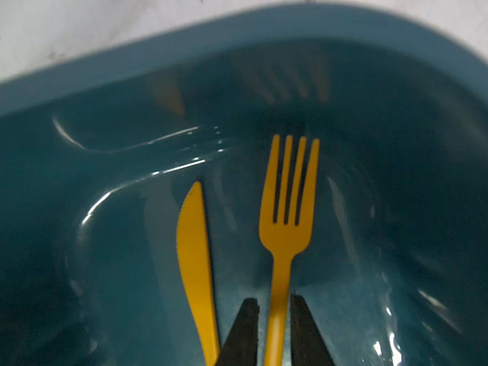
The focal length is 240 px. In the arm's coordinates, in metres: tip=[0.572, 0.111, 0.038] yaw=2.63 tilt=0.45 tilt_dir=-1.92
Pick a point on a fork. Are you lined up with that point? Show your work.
Fork: at (285, 237)
Spot straight below the gripper: (268, 303)
Error right in the image ≈ 0.008 m
Error up in the image ≈ 0.025 m
Image right, in the arm's axes = (cos(yaw), sin(yaw)) = (cos(2.63), sin(2.63)) = (-0.872, 0.490)
Image up, in the arm's axes = (-sin(yaw), cos(yaw)) = (-0.490, -0.872)
Move = error right * image right + error up * image up = 0.008 * (-0.872, 0.490) + 0.025 * (-0.490, -0.872) = (-0.019, -0.018) m
Target = tip + move = (0.572, 0.111) + (-0.019, -0.018) = (0.553, 0.093) m
Distance to move = sqrt((-0.019)^2 + (-0.018)^2) = 0.026 m
Lined up (within 0.02 m)? 0.026 >= 0.02, so no
